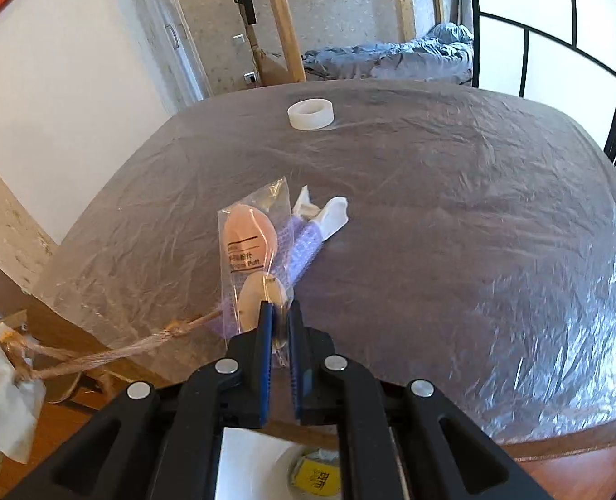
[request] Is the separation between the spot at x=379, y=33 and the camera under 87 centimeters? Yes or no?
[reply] no
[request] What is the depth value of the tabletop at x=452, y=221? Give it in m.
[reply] 0.181 meters
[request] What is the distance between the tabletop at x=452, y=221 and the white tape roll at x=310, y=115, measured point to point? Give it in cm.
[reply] 18.6 centimeters
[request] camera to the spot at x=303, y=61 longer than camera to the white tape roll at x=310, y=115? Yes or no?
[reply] yes
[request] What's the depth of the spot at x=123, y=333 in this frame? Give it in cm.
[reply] 16.4 centimeters
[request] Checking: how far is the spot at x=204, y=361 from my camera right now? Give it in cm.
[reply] 14.7 centimeters
